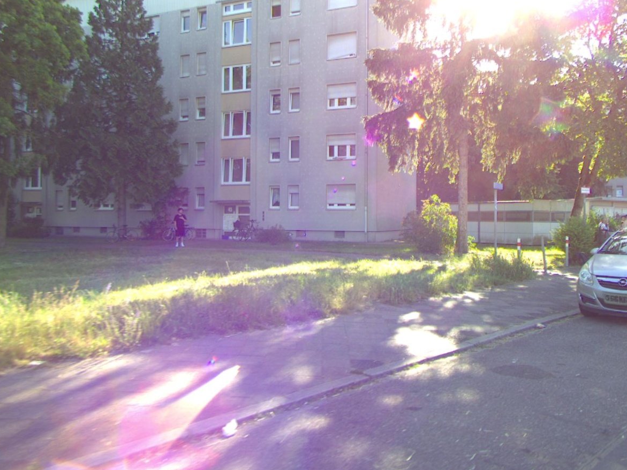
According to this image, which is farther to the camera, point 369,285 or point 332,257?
point 332,257

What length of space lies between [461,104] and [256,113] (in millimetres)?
15809

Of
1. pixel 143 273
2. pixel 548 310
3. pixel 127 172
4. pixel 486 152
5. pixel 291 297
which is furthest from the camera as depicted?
pixel 127 172

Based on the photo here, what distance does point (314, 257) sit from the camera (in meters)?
18.4

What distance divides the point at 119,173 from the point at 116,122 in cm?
277

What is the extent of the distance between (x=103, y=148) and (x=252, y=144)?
851 cm

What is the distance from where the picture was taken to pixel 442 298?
9.58 metres

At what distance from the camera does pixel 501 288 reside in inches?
437

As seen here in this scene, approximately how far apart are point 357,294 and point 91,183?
66.5 feet

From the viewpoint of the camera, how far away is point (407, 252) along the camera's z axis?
20.2 m

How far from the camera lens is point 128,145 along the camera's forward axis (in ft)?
86.4

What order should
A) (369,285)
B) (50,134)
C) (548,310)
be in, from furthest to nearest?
(50,134), (369,285), (548,310)

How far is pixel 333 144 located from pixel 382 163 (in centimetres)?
400

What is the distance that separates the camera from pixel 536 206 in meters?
26.8

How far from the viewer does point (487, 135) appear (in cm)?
2130

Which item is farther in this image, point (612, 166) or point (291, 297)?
point (612, 166)

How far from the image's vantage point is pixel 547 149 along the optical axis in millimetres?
17833

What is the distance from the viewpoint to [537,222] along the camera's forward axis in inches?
1055

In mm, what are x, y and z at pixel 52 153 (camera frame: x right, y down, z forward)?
(-11049, -3324, 22286)

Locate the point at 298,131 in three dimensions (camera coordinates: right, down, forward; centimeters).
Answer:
(-85, -554, 2954)

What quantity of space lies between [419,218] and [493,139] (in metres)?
4.25

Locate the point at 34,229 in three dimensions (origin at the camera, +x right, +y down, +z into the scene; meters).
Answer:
(-16.74, -0.29, 31.81)
